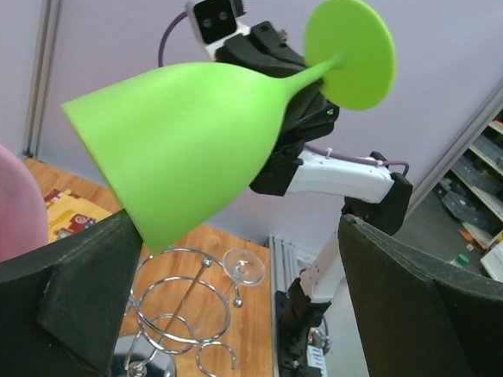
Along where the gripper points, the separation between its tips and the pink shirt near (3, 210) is 7 cm.
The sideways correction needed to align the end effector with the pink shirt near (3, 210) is 20 cm left.
